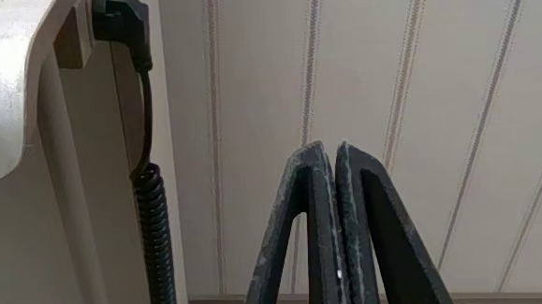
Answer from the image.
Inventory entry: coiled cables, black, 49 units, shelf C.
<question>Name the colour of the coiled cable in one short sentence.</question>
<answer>The coiled cable is black.</answer>
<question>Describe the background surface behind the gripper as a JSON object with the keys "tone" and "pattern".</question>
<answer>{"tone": "pale", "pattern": "vertical stripes"}</answer>
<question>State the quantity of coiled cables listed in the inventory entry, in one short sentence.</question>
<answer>The entry lists 49 units.</answer>
<question>Give me the depth of pixel <242, 192>.</question>
<answer>98.4 cm</answer>
<question>Give the depth of pixel <406, 139> relative to the camera.</question>
<answer>89.5 cm</answer>
<question>How far away from the viewer does the panelled wall at <520, 67> sit?</question>
<answer>81.1 cm</answer>
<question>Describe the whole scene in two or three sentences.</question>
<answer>A pair of dark gripper fingers with scuffed edges points up from the bottom of the view, their tips close together. Behind them is a pale surface with vertical patterned stripes. On the left, a black coiled cable hangs from a black connector beside some pale, smooth parts.</answer>
